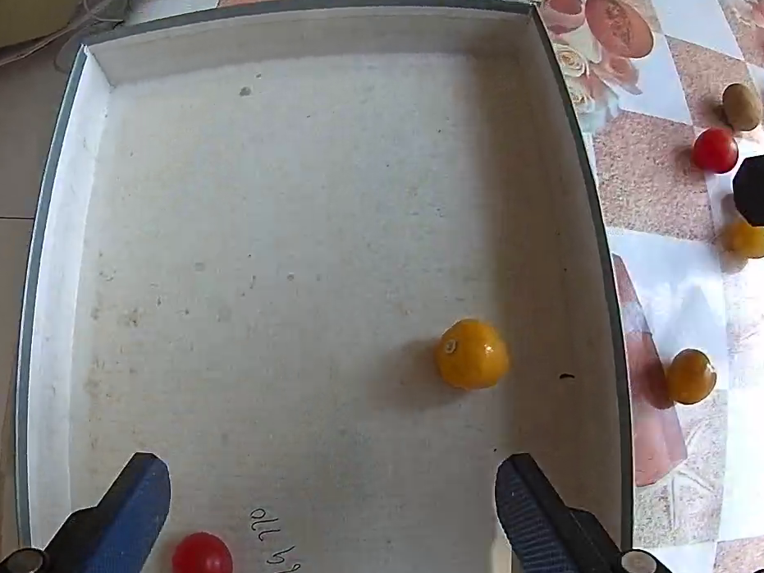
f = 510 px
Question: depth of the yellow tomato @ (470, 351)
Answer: 15.9 centimetres.

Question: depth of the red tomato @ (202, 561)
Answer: 15.3 centimetres.

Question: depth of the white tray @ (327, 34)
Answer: 20.4 centimetres.

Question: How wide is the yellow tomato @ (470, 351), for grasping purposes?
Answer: 2.5 centimetres.

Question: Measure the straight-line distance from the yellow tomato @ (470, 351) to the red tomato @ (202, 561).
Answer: 11.3 centimetres.

